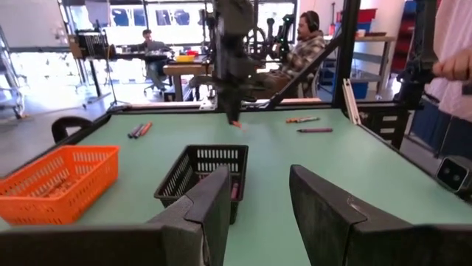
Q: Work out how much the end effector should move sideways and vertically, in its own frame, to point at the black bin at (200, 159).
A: It's 81mm to the left and 140mm down.
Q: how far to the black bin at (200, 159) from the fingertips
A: About 347mm straight-line.
